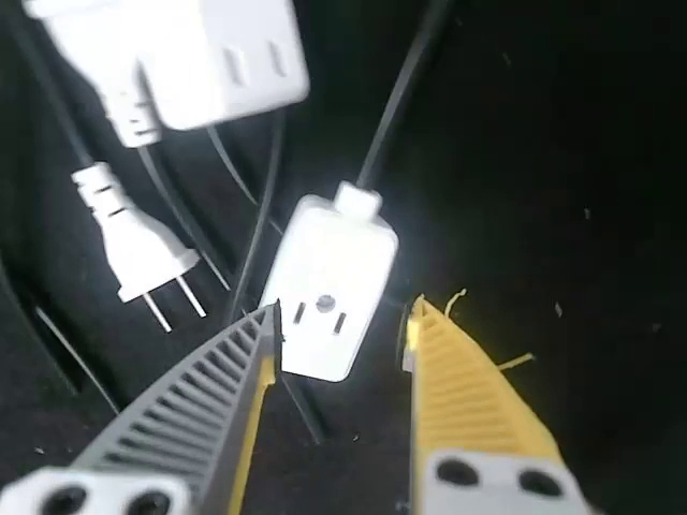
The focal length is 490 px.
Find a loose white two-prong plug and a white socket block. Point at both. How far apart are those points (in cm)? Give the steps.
Loose white two-prong plug: at (134, 241), depth ≈ 13.9 cm
White socket block: at (327, 263), depth ≈ 13.0 cm
Offset in the image plane ≈ 5.5 cm
Depth offset = 13.9 − 13.0 = 0.9 cm
Total distance = √(offset in the image plane² + depth offset²) = √(5.5² + 0.9²) = 5.6 cm
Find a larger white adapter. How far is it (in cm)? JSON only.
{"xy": [188, 55], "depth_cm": 9.7}
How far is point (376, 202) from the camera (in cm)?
13.1
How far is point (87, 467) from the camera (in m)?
0.077
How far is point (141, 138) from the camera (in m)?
0.131
